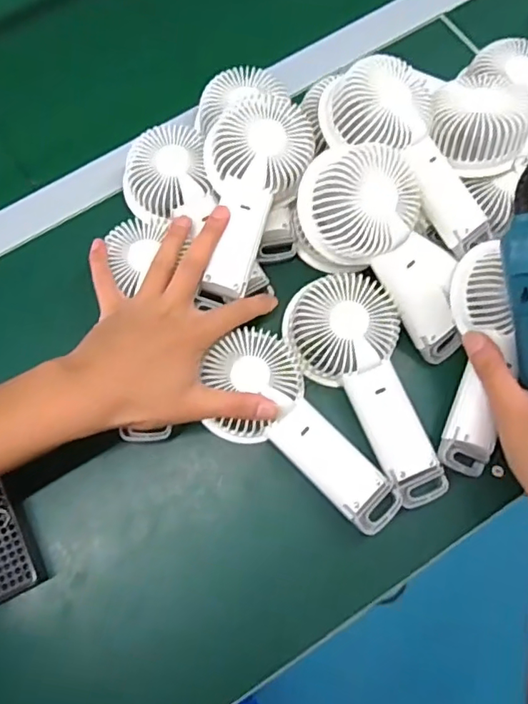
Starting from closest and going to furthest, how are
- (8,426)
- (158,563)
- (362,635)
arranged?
1. (8,426)
2. (158,563)
3. (362,635)

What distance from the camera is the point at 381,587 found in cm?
41.4

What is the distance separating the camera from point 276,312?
0.458m

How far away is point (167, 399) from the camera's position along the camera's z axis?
14.35 inches

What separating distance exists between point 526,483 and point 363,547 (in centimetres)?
11.9

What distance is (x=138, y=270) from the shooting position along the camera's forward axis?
1.394 ft

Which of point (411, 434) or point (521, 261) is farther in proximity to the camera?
point (411, 434)

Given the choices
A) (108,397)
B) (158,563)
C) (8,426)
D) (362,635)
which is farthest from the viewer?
(362,635)

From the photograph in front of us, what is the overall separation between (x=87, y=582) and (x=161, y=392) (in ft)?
0.526

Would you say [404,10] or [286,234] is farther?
[404,10]

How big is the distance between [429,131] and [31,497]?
42.4cm

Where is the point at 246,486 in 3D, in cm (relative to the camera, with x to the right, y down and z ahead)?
(-1.5, 10.4, 42.4)

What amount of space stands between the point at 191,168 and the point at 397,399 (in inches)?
9.82

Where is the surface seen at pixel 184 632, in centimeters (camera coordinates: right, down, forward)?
(-6.0, 20.6, 39.9)

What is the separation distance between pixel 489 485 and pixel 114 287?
0.325m

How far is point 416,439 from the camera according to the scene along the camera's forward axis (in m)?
0.420

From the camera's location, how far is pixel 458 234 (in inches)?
17.76

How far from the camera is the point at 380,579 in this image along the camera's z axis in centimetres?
41.4

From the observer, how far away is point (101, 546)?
0.405 meters

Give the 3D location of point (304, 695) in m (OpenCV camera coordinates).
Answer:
(0.066, 0.612, 0.993)

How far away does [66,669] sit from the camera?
0.374 meters

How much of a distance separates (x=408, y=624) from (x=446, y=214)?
82.4 cm
